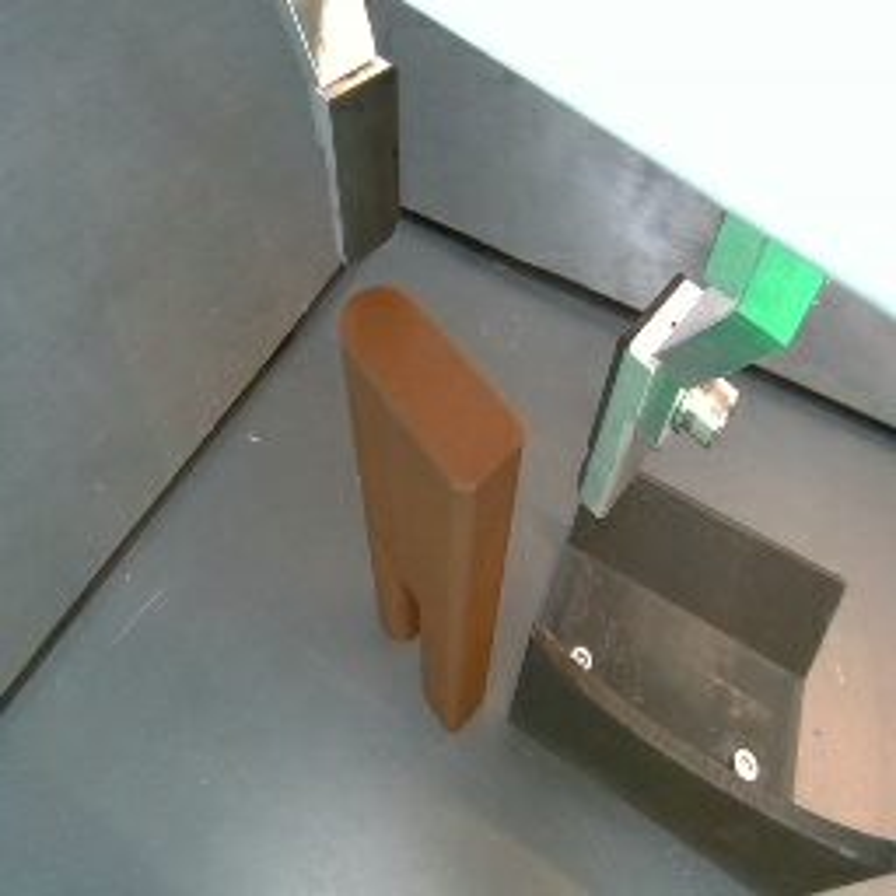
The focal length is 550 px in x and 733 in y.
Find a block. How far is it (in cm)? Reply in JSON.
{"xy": [439, 453], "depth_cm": 14.1}
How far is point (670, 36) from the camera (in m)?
0.07
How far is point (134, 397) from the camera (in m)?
0.30
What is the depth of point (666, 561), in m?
0.27
